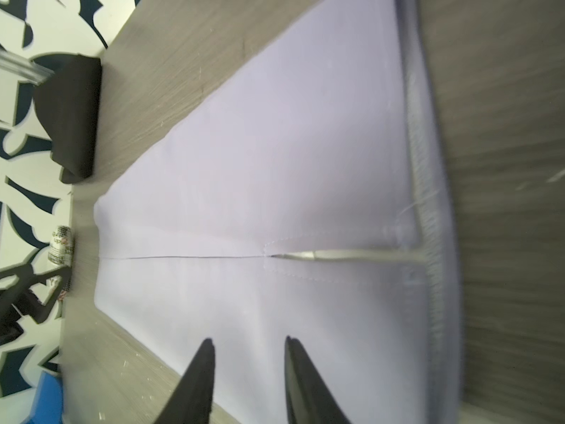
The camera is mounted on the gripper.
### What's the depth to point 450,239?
Around 11.0 cm.

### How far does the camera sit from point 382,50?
I'd say 13.0 cm.

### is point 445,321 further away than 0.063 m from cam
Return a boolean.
true

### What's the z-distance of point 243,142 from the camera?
About 18.2 cm from the camera.

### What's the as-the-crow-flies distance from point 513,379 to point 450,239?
It comes to 4.9 cm.

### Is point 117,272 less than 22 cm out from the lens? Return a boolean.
false

